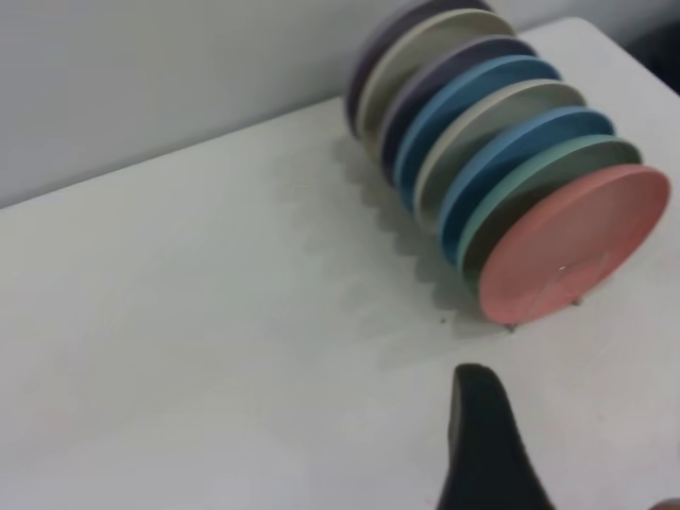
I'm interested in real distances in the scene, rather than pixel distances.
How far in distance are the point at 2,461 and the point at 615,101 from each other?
2.039 ft

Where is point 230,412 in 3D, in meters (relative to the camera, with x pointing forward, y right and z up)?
(0.474, -0.085, -0.110)

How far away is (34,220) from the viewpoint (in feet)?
1.995

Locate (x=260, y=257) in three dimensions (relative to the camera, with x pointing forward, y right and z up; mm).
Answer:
(569, -76, 3)

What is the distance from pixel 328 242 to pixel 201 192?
0.140 metres

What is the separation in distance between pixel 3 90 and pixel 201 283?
0.224 meters

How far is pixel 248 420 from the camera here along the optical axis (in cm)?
46.8

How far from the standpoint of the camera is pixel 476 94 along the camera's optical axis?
0.435m

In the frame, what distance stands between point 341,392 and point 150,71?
12.96 inches

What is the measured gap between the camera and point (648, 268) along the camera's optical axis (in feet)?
1.760

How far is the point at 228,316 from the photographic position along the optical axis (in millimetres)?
532

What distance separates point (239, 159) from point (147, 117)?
94 millimetres

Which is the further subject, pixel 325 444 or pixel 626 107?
pixel 626 107

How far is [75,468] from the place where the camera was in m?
0.456

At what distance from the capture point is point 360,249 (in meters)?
0.572

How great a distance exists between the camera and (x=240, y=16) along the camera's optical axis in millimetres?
569

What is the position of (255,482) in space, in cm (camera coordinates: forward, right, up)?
(44.0, -6.2, -14.9)

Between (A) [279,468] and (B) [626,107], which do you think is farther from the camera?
(B) [626,107]

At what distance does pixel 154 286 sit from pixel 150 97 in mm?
178

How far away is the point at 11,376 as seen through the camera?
49.8 cm
